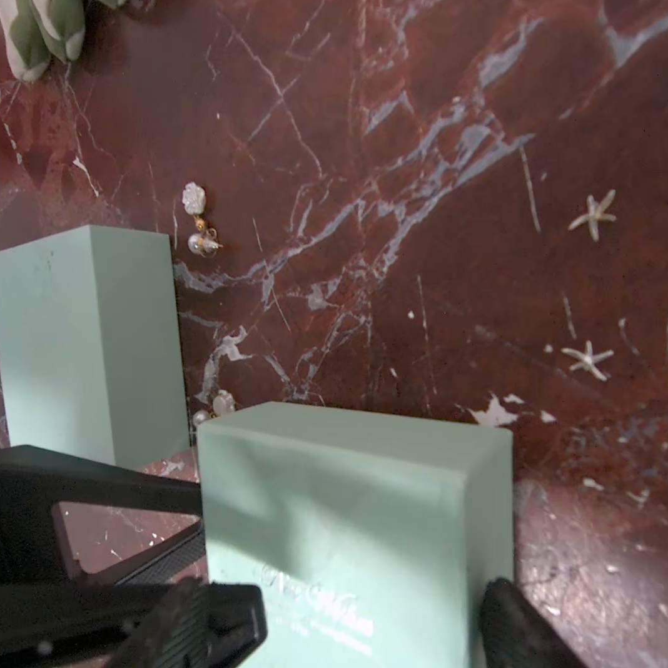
Straight-line range from the fingertips to the marble at pixel (x=399, y=124): 12 cm.
